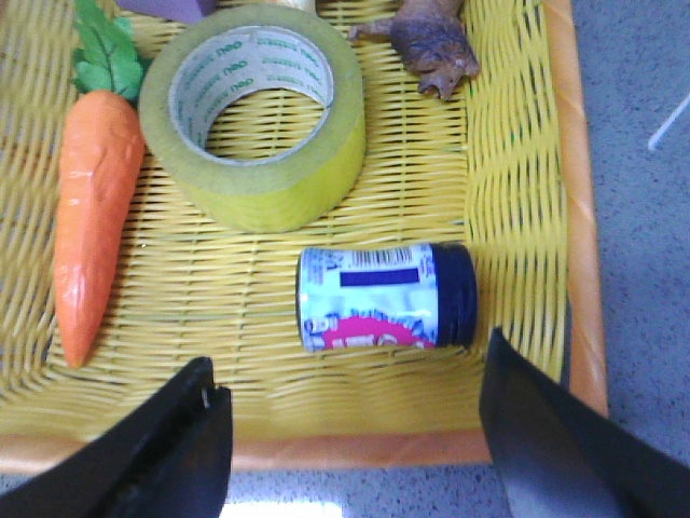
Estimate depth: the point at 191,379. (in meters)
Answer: 0.100 meters
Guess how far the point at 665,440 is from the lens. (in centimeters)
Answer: 25.9 centimeters
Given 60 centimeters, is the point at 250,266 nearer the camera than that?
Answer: yep
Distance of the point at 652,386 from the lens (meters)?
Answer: 0.267 meters
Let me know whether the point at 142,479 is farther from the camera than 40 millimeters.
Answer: yep
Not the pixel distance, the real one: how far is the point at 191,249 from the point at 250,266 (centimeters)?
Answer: 3.5 centimeters
